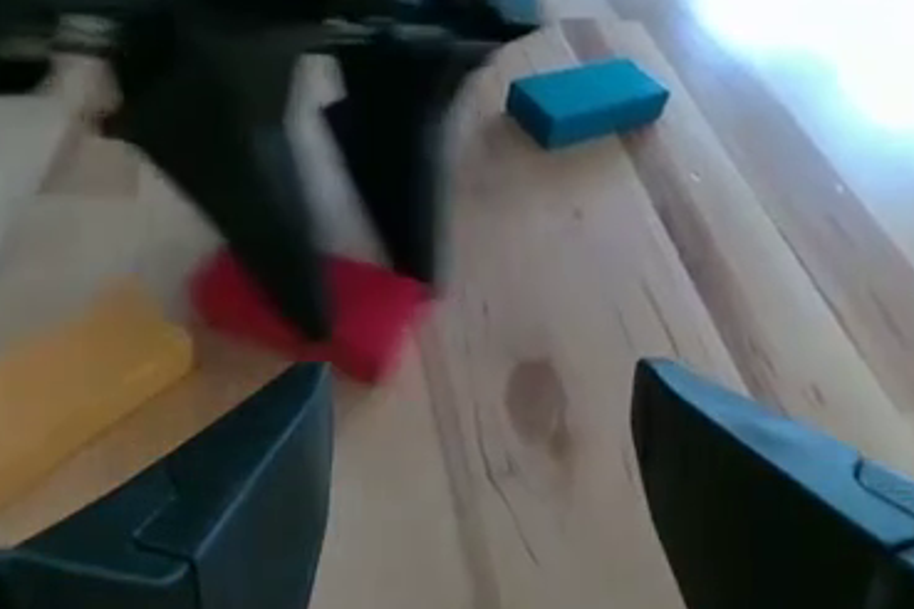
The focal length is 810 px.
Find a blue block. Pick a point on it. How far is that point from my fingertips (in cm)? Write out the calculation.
Where the fingertips would meet: pixel (497, 393), depth ~ 10.9 cm
Blue block: pixel (585, 102), depth ~ 31.1 cm
Forward = object depth - fingertip depth = 31.1 - 10.9 = 20.2 cm
Right of the fingertips ~ 5.4 cm
Down from the fingertips ~ -7.7 cm
Total distance = sqrt(forward**2 + right**2 + down**2) = sqrt(20.2**2 + 5.4**2 + (-7.7)**2) = 22.3 cm
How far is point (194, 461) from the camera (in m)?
0.08
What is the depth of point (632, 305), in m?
0.26
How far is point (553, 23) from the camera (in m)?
0.39
